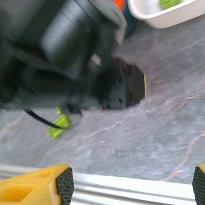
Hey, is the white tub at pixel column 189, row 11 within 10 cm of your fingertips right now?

no

